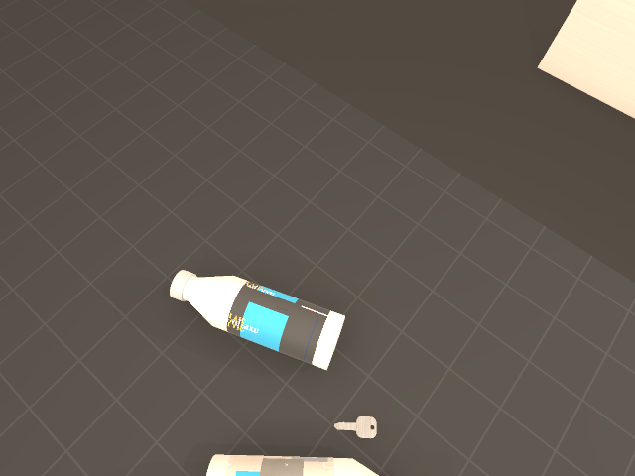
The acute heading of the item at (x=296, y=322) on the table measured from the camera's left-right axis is 20°.
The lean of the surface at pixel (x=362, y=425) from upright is 90°.
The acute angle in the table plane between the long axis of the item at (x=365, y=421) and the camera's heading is 88°.
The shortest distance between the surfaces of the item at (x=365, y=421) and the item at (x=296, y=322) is 5.0cm.
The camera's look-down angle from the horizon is 64°.
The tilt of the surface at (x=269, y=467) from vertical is 39°.
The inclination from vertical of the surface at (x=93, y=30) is 90°.
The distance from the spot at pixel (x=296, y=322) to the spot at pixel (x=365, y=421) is 11.7cm.
